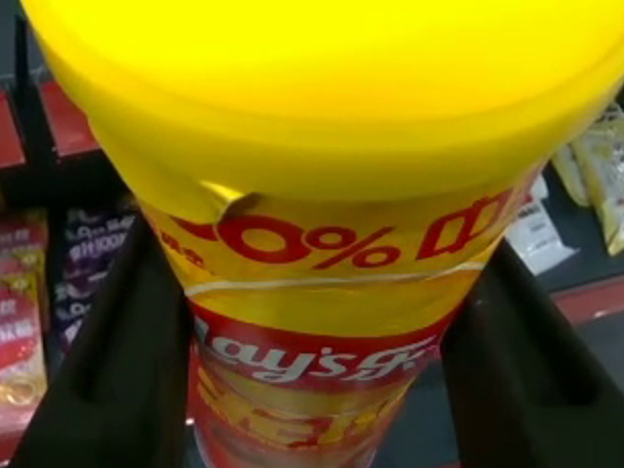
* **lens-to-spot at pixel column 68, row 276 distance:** 0.726 metres
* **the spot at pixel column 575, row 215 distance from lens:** 0.817 metres
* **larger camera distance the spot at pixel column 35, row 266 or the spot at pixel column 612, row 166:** the spot at pixel column 612, row 166
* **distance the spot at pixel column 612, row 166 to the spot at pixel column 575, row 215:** 0.081 metres
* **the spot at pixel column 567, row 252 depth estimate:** 0.783 metres
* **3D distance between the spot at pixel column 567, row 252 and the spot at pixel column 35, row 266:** 0.603 metres
